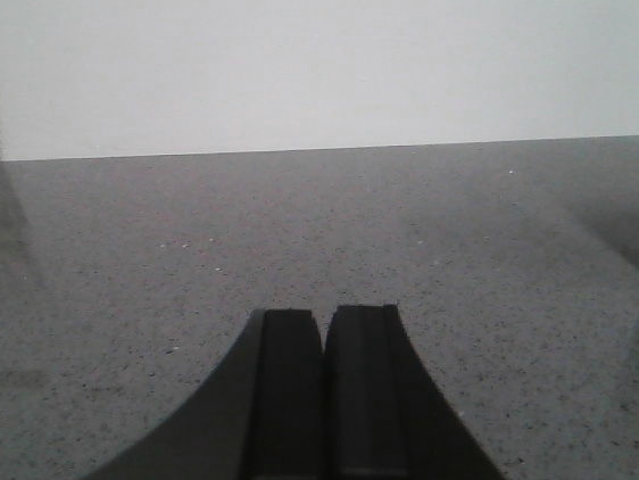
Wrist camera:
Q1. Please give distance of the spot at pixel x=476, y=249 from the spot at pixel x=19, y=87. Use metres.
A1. 0.558m

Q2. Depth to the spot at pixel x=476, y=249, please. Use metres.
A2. 0.429m

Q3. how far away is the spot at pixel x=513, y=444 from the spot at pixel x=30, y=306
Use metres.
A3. 0.305m

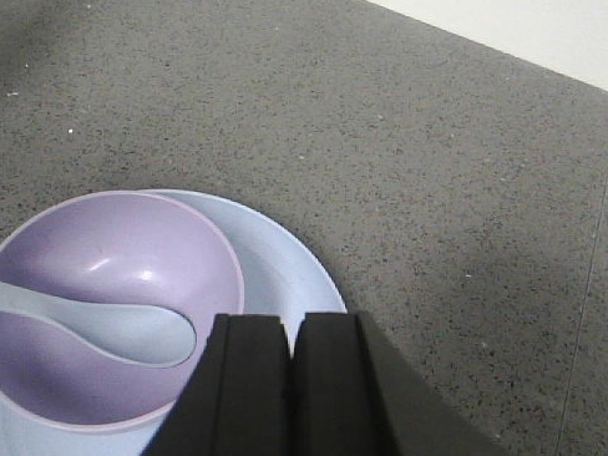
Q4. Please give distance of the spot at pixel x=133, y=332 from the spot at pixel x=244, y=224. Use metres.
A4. 0.093m

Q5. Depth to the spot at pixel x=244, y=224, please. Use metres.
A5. 0.391m

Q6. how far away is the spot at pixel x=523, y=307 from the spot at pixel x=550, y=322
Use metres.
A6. 0.018m

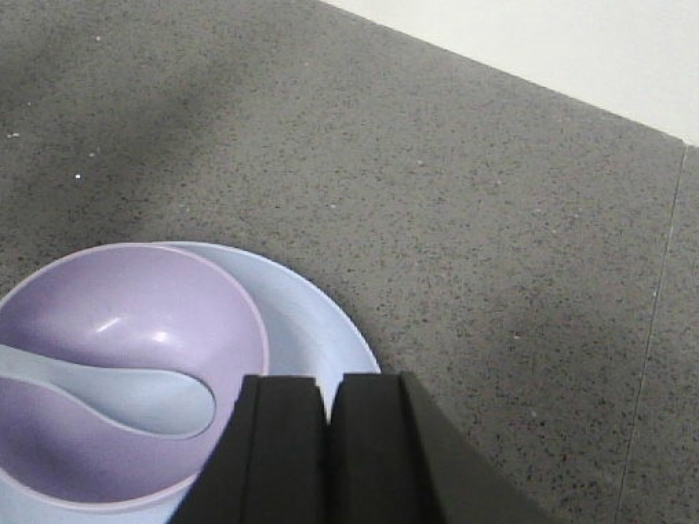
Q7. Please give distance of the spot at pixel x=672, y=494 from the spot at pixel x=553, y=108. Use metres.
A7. 0.317m

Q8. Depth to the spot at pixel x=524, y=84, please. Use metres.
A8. 0.586m

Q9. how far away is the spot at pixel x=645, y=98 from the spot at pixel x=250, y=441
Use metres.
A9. 0.553m

